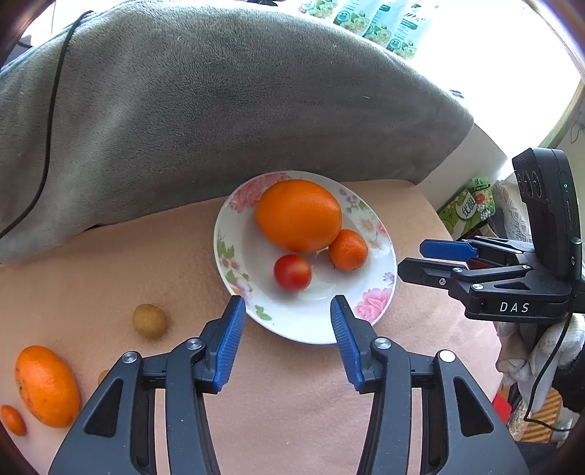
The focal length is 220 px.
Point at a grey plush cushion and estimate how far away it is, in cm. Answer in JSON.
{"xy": [179, 101], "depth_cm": 9.9}
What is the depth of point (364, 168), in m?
0.271
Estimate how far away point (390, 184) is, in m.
0.325
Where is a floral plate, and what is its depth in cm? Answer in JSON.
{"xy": [246, 256], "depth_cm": 18.9}
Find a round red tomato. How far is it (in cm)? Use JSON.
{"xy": [291, 269], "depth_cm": 17.5}
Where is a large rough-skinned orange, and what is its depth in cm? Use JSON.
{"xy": [297, 213], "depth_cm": 17.5}
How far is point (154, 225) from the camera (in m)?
0.186
